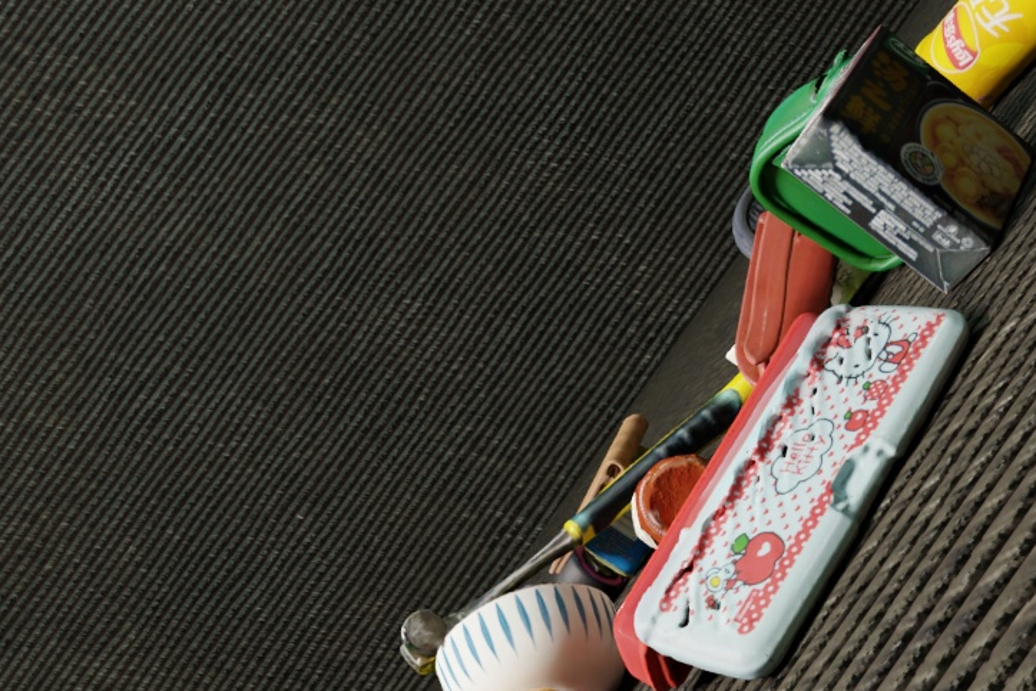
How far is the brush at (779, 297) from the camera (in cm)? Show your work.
Edge pixels: (783, 222), (752, 382)
Actual span across the line of sight ≈ 11.2 cm
Span in the image = √((783 - 752)² + (382 - 222)²) = 163 px
Focal length ≈ 1310 px
Depth = focal length × actual span / span in the image = 1310 × 11.2 / 163 = 90.0 cm
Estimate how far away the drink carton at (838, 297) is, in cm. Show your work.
Edge pixels: (735, 367), (862, 271)
Actual span across the line of sight ≈ 11.9 cm
Span in the image = √((862 - 735)² + (367 - 271)²) = 159 px
Depth = focal length × actual span / span in the image = 1310 × 11.9 / 159 = 98.0 cm
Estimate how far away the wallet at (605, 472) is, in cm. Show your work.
Edge pixels: (640, 414), (555, 575)
Actual span across the line of sight ≈ 14.4 cm
Span in the image = √((640 - 555)² + (575 - 414)²) = 182 px
Depth = focal length × actual span / span in the image = 1310 × 14.4 / 182 = 103.6 cm
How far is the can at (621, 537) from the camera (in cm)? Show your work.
Edge pixels: (629, 507), (582, 558)
Actual span across the line of sight ≈ 5.9 cm
Span in the image = √((629 - 582)² + (558 - 507)²) = 69 px
Depth = focal length × actual span / span in the image = 1310 × 5.9 / 69 = 112.0 cm
